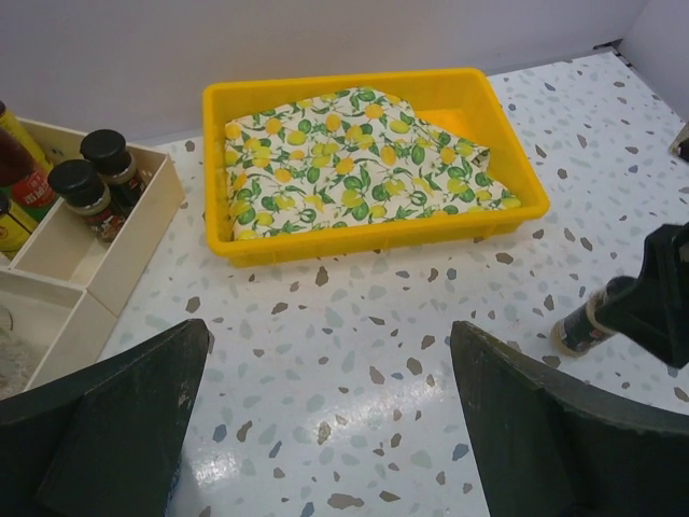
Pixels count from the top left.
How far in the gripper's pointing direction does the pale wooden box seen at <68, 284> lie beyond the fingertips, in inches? approx. 5.9 inches
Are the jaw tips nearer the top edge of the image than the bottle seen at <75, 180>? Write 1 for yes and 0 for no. 0
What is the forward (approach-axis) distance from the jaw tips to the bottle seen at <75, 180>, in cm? approx. 22.8 centimetres
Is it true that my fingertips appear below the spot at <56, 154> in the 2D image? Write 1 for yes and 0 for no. 1
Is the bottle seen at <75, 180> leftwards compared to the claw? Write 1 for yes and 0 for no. 1
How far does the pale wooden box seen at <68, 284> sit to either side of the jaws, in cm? left: 24.0 centimetres
